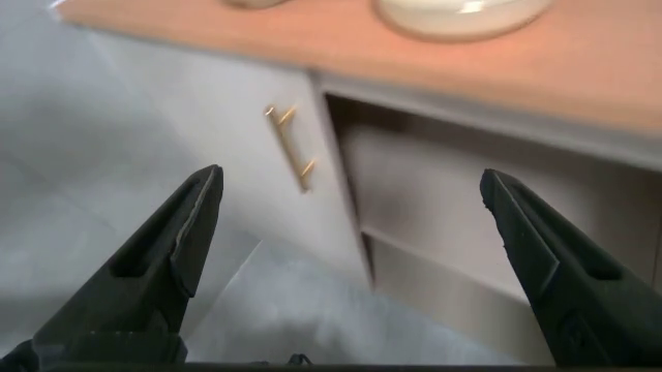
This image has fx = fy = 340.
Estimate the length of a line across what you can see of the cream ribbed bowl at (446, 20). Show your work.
Actual size ≈ 10.4 cm
Opposite edges: (385, 20), (532, 20)
Size in pixels = 532 - 385 = 147 px
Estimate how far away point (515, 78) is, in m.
0.211
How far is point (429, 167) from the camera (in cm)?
63.9
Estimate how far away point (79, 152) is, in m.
0.565
